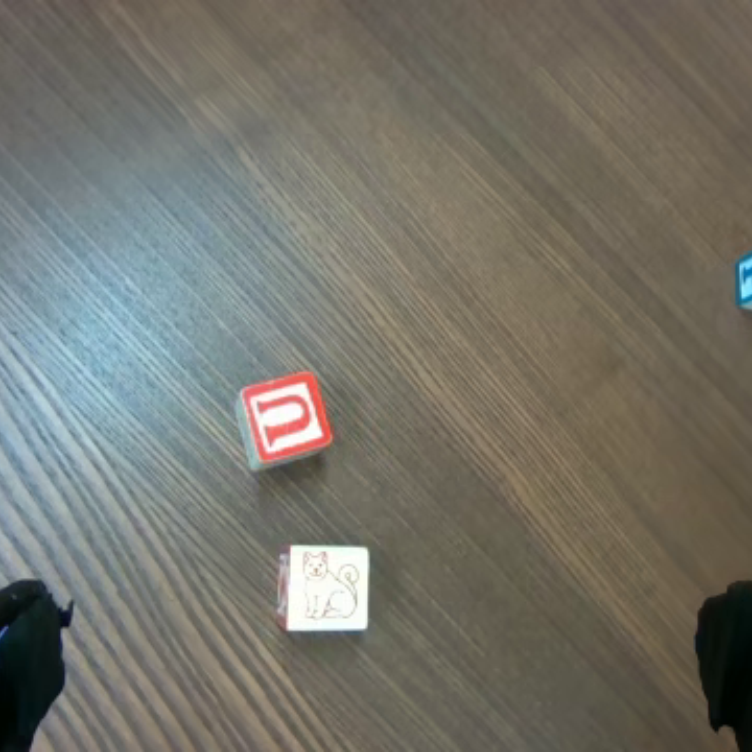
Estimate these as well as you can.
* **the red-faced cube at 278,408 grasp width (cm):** 3
